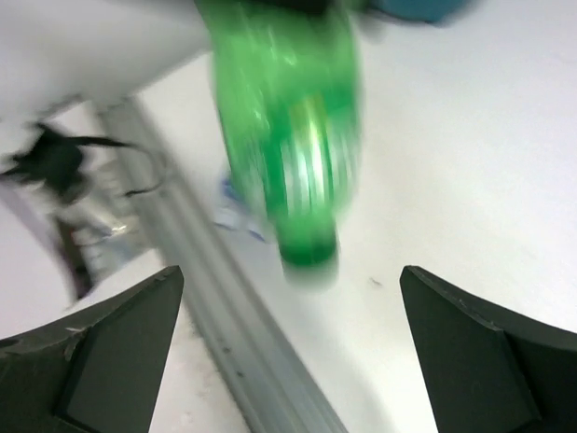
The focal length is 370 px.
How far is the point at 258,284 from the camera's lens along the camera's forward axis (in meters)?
0.442

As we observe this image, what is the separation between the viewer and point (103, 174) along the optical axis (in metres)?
0.584

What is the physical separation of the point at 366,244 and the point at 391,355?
0.418 feet

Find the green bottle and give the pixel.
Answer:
[289,131]

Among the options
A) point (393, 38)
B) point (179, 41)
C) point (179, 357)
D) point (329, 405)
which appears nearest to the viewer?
point (329, 405)

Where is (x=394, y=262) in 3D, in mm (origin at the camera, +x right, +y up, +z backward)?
(122, -53, -417)

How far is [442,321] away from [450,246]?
0.335 metres

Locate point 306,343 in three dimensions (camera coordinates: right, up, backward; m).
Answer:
(0.019, -0.137, -0.395)

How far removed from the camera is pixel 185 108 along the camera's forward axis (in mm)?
637

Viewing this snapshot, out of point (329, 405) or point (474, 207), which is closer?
point (329, 405)

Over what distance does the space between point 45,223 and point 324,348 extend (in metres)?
0.474

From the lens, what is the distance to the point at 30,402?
0.066m

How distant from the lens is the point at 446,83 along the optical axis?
539 millimetres

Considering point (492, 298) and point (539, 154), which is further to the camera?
point (539, 154)

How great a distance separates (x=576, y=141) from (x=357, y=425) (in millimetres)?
425

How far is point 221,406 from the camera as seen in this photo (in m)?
0.377

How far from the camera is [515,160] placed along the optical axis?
1.474ft

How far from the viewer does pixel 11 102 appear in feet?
2.286
